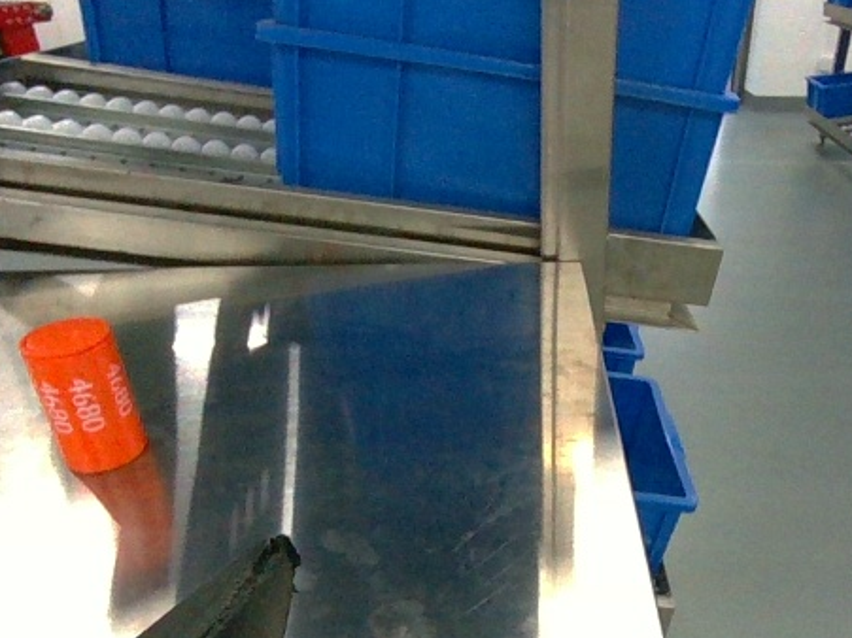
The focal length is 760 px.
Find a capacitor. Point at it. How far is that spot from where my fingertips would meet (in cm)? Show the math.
Where the fingertips would meet: pixel (592, 559), depth ≈ 10.1 cm
Capacitor: pixel (84, 393), depth ≈ 43.2 cm
Forward = object depth - fingertip depth = 43.2 - 10.1 = 33.1 cm
Right of the fingertips ≈ -26.2 cm
Down from the fingertips ≈ -2.0 cm
Straight-line distance = sqrt(forward^2 + right^2 + down^2) = sqrt(33.1^2 + (-26.2)^2 + (-2.0)^2) = 42.3 cm
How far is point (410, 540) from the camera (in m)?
0.407
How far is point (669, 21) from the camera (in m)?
0.722
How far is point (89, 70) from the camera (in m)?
1.127
